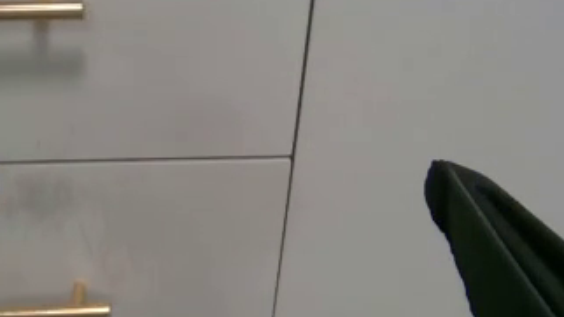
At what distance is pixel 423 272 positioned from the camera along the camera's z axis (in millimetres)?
477

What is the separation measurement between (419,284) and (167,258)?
0.679 ft

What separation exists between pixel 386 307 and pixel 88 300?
24.4cm

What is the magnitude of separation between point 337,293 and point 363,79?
0.188 meters

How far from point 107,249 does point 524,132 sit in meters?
0.293

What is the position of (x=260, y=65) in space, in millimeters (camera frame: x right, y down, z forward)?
(-14, -54, 342)

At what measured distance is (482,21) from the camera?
1.182 ft

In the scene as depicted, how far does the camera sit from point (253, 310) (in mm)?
460

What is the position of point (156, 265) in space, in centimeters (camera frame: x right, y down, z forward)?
(-9.3, 7.9, 41.3)

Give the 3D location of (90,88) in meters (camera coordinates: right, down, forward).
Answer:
(-0.112, -0.041, 0.326)

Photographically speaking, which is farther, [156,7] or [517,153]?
[517,153]

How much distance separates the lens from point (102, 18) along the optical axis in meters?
0.306

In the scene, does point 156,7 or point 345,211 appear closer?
point 156,7

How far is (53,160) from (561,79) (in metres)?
0.322

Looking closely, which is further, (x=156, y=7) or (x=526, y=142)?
(x=526, y=142)

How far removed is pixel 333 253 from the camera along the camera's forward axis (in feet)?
1.449

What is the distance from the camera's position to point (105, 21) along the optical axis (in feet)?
1.006

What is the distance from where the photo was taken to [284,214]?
1.344 ft

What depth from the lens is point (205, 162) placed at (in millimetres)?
372

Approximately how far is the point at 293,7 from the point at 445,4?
0.087 meters

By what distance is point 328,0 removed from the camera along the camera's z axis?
33.0 cm
